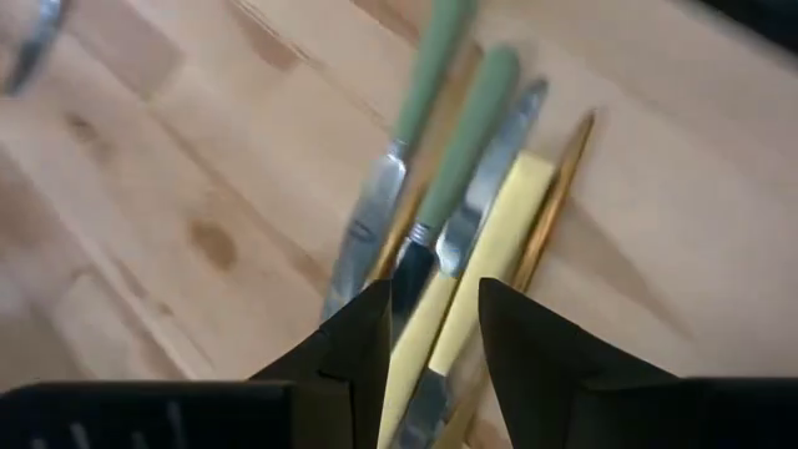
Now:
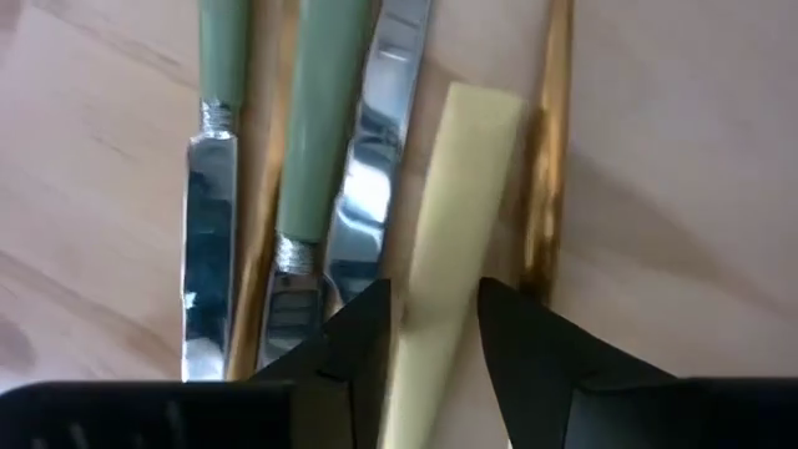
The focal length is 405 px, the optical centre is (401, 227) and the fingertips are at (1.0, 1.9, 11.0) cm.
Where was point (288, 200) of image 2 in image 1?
[427, 207]
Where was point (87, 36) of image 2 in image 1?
[332, 88]
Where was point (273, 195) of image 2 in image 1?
[416, 202]
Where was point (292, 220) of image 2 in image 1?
[426, 218]
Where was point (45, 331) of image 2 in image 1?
[247, 245]
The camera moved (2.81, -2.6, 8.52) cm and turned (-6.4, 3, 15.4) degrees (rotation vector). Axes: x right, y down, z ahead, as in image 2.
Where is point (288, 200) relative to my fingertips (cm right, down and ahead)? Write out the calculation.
Match in image 1: (427, 207)
Lens distortion: small
Without the rotation = (427, 207) rotated by (6.4, -3, -15.4) degrees = (394, 158)
Disparity in x = 394 − 288 = 106 px
Pixels from centre = 394 − 401 = -7 px
Depth = (focal length × move right − pixels from centre × move ahead) / disparity = (405 × 2.81 − (-7) × 8.52) / 106 = (1138.05 − (-59.64)) / 106 = 1197.69 / 106 = 11.3 cm
Right of the camera = (x − centre x) × depth / focal length = (288 − 401) × 11.3 / 405 = -3.2 cm
Down from the camera = (y − centre y) × depth / focal length = (200 − 227) × 11.3 / 405 = -0.8 cm
Offset = (right, down, depth) − fingertips = (-3.2, -0.8, 11.3) − (1.0, 1.9, 11.0) = (-4.2, -2.7, 0.3) cm
Between the fingers? no
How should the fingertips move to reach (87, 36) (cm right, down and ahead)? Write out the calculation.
Match in image 1: (332, 88)
Lens distortion: small
Without the rotation = (332, 88) rotated by (6.4, -3, -15.4) degrees = (264, 62)
Disparity in x = 264 − 87 = 177 px
Pixels from centre = 264 − 401 = -137 px
Depth = (focal length × move right − pixels from centre × move ahead) / disparity = (405 × 2.81 − (-137) × 8.52) / 177 = (1138.05 − (-1167.24)) / 177 = 2305.29 / 177 = 13.0 cm
Right of the camera ≈ -10.2 cm
Down from the camera ≈ -6.3 cm
Offset = (right, down, depth) − fingertips = (-10.2, -6.3, 13.0) − (1.0, 1.9, 11.0) = (-11.2, -8.2, 2.0) cm
Between the fingers? no
